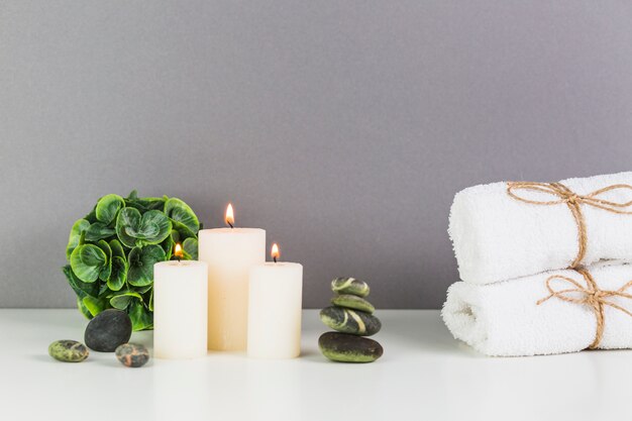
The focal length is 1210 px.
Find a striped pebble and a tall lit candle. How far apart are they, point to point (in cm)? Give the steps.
Striped pebble: at (350, 321), depth ≈ 123.3 cm
Tall lit candle: at (229, 280), depth ≈ 130.9 cm
Difference in the image plane ≈ 13.4 cm
Depth difference = 130.9 - 123.3 = 7.6 cm
Distance = sqrt(difference in the image plane^2 + depth difference^2) = sqrt(13.4^2 + 7.6^2) = 15.4 cm
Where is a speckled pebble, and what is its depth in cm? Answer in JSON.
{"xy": [68, 350], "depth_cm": 124.6}
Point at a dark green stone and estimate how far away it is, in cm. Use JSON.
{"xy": [348, 347], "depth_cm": 124.9}
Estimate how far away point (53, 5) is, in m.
1.530
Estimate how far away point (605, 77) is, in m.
1.574
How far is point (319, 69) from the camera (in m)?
1.544
